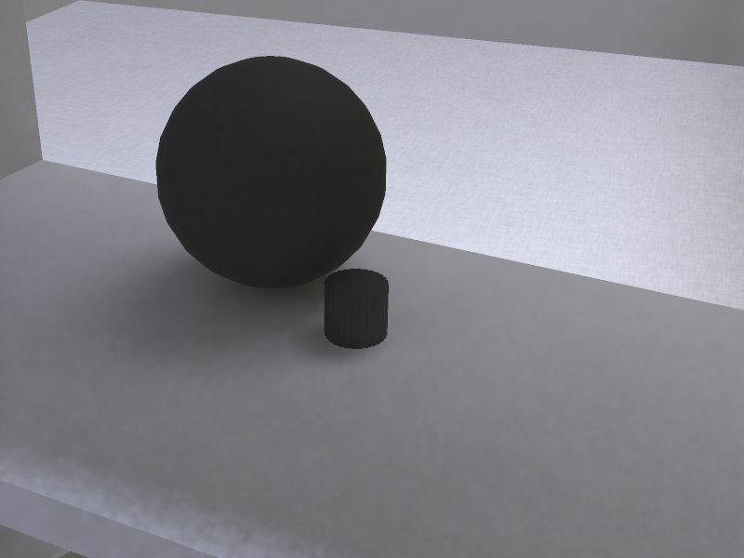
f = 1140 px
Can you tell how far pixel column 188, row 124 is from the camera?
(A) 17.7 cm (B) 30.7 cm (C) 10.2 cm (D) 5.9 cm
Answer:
B
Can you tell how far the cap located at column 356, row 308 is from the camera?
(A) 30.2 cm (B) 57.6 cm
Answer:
A
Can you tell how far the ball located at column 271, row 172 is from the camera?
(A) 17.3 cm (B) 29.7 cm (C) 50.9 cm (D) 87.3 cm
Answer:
B
